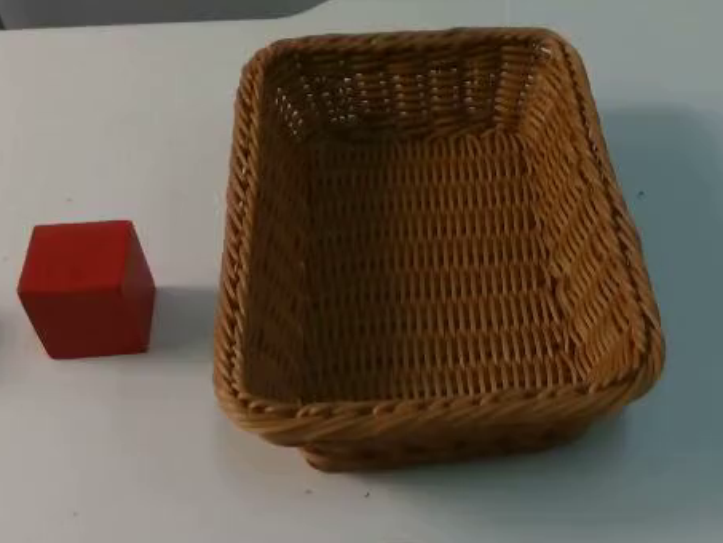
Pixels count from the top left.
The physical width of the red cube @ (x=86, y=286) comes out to 71 mm.
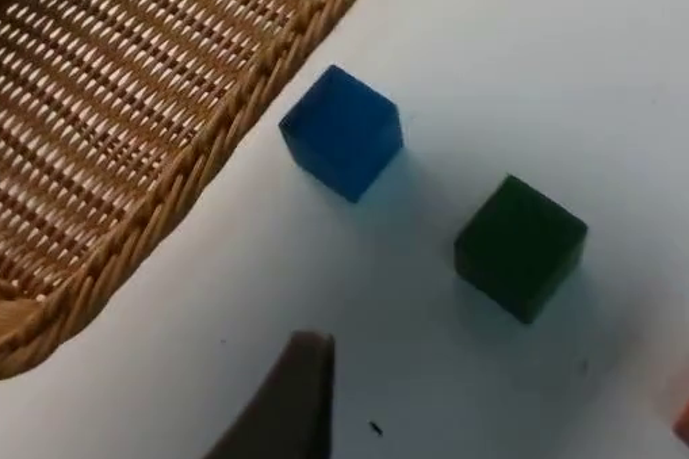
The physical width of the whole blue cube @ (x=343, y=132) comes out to 67 mm.
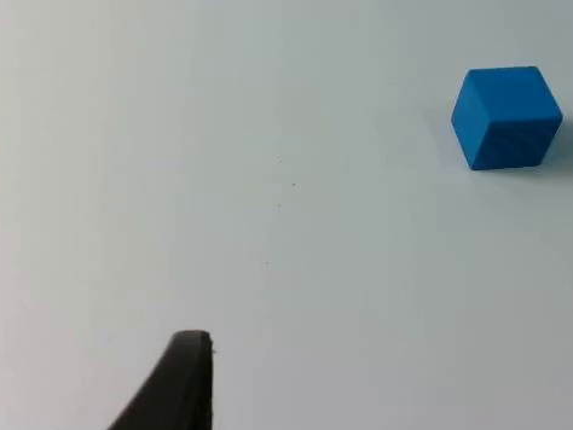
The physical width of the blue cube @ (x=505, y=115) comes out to 78 mm.
